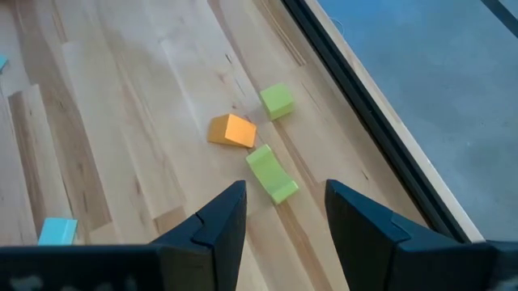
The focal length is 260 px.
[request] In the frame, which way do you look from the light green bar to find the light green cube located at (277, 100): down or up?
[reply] up
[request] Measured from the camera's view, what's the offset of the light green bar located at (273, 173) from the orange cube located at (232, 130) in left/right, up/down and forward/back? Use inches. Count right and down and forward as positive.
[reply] [1.8, 2.0, 0.0]
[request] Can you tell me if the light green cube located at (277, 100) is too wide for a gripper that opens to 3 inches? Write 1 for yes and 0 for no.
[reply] 0
